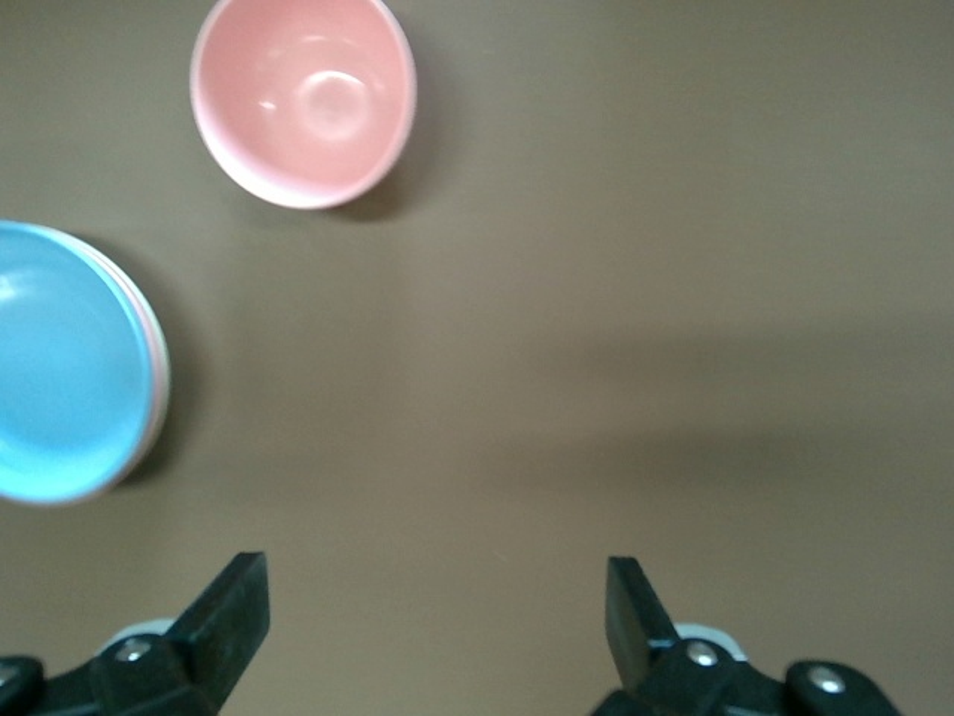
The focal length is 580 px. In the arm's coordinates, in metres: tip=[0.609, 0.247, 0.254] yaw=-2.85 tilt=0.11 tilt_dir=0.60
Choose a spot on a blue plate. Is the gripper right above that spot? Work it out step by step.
Blue plate: at (60, 366)
Where the gripper would land: (499, 389)
Offset right in the image ~ -0.326 m
Offset up in the image ~ 0.021 m
Image right, in the arm's axes = (cos(yaw), sin(yaw)) = (cos(-2.85), sin(-2.85)) = (-0.958, -0.287)
Image up, in the arm's axes = (-sin(yaw), cos(yaw)) = (0.287, -0.958)
Move = offset right * image right + offset up * image up = -0.326 * (-0.958, -0.287) + 0.021 * (0.287, -0.958) = (0.318, 0.073) m
Goal = tip + move = (0.609, 0.247) + (0.318, 0.073) = (0.927, 0.320) m
Distance to move = sqrt(0.318**2 + 0.073**2) = 0.326 m
Lined up (within 0.02 m)? 0.326 >= 0.02, so no
